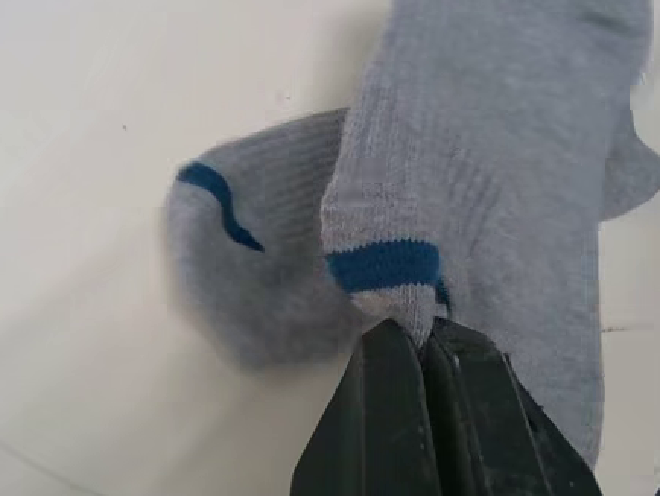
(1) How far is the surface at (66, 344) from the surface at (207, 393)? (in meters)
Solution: Approximately 0.042 m.
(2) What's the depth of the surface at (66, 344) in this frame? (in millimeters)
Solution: Approximately 170 mm.
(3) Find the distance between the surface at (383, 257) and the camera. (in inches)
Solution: Approximately 3.6 in.
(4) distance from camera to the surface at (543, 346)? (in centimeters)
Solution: Approximately 13.9 cm.
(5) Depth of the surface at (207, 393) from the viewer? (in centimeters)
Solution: Approximately 16.9 cm.
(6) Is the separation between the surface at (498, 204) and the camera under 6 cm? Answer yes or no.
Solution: No.
